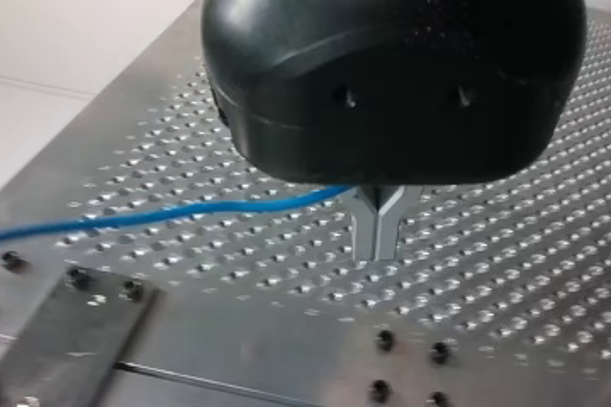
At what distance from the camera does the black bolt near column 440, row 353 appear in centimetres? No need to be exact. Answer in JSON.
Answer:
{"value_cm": 28}
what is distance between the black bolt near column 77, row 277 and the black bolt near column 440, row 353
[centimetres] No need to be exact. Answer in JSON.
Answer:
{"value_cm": 20}
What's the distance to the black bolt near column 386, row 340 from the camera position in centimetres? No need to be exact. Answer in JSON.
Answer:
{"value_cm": 29}
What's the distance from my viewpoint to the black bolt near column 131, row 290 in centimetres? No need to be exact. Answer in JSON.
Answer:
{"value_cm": 28}
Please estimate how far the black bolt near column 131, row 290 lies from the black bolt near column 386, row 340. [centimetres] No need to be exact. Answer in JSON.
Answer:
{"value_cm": 14}
